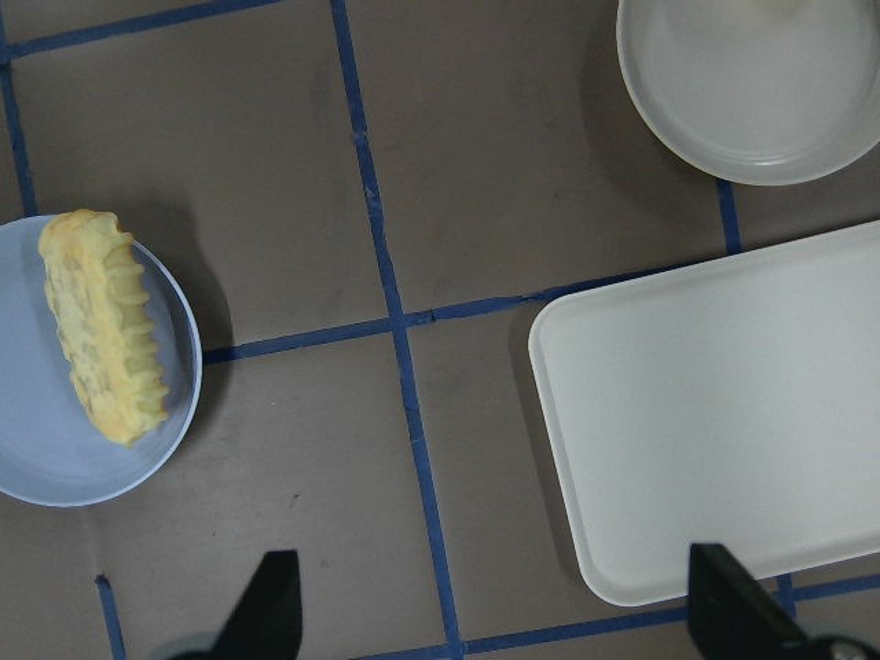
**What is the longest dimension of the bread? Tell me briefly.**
I'd put the bread at 6.1 inches.

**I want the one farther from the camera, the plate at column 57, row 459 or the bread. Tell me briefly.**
It would be the plate.

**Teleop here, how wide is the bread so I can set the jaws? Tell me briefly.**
That'd be about 2.4 inches.

